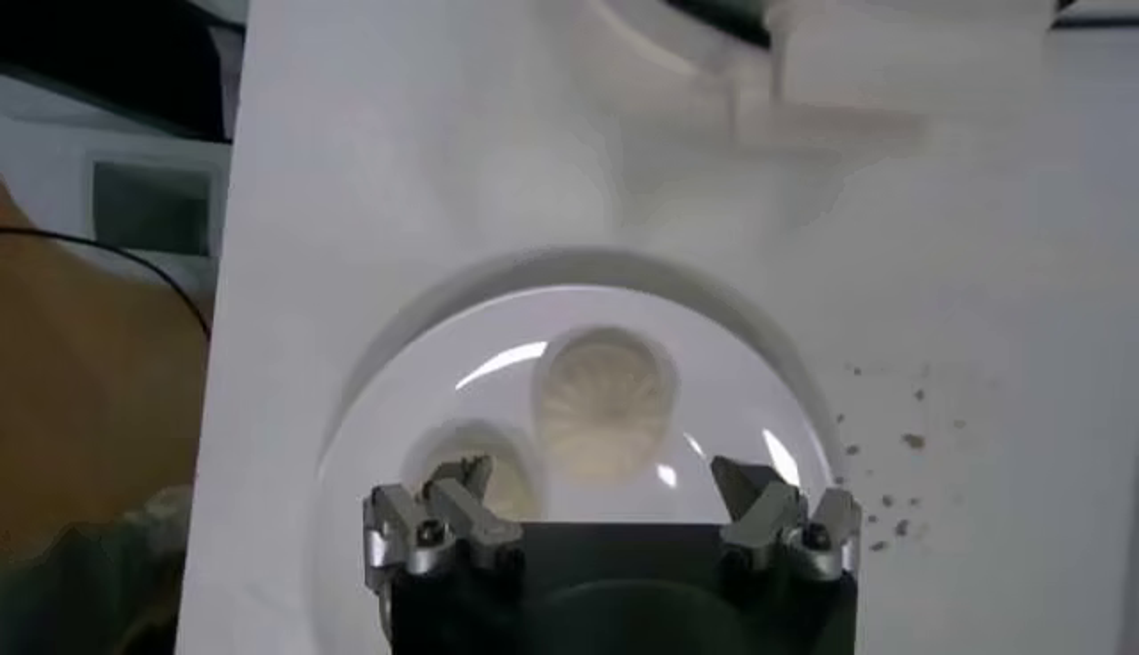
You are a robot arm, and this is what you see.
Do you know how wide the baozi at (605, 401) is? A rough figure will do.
Around 84 millimetres.
